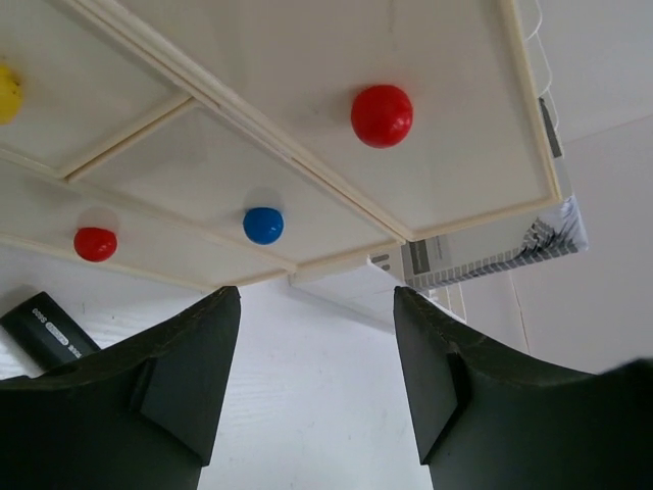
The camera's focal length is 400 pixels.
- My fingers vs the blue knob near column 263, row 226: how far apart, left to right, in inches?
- From here, 1.0 in left.
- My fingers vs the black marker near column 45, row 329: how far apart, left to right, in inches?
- From here, 5.3 in left.
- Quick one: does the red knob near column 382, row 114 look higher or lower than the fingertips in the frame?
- The red knob near column 382, row 114 is higher in the frame.
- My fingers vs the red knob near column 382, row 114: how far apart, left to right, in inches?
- From here, 0.8 in right.
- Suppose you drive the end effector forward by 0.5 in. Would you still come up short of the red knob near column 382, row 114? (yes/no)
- yes
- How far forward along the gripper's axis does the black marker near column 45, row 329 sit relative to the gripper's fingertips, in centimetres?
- About 1.2 cm along the axis.
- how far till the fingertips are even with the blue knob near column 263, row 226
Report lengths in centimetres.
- Estimated 4.4 cm.
